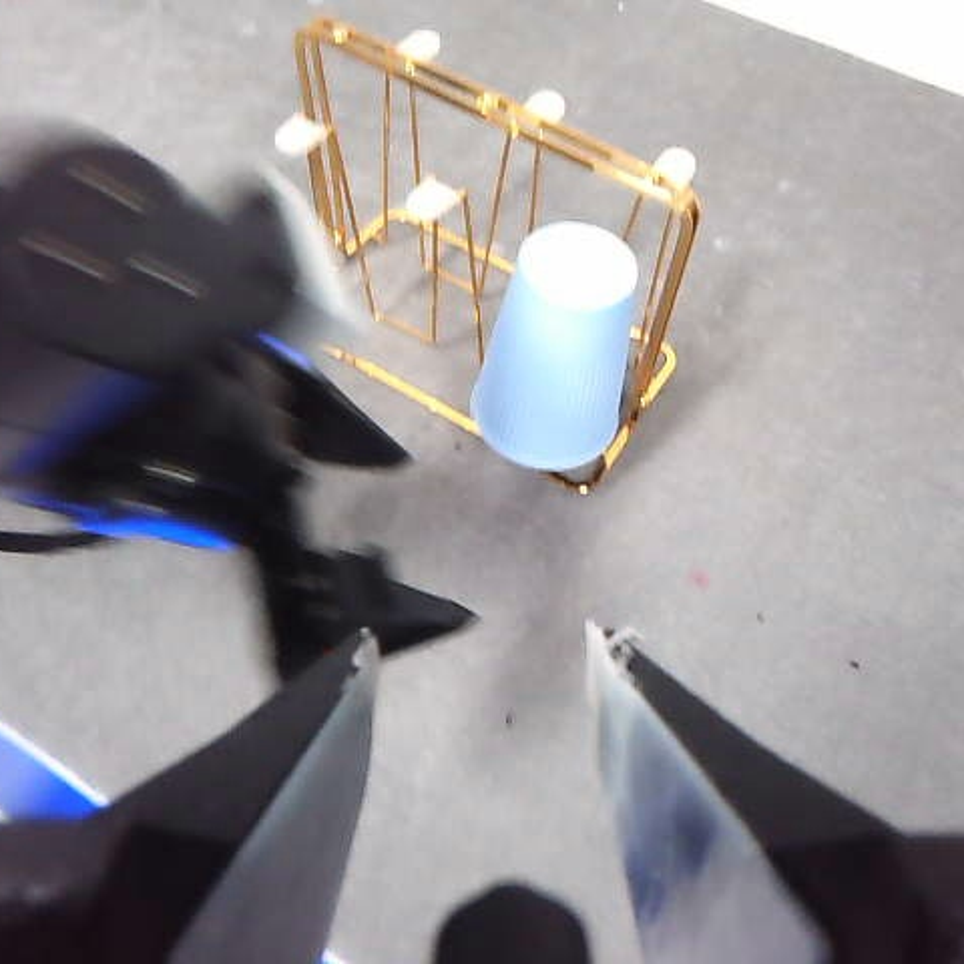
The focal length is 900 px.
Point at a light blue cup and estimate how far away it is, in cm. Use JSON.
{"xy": [549, 390], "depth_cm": 43.8}
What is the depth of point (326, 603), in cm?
28.4
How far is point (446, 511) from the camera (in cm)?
50.7
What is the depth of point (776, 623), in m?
0.483
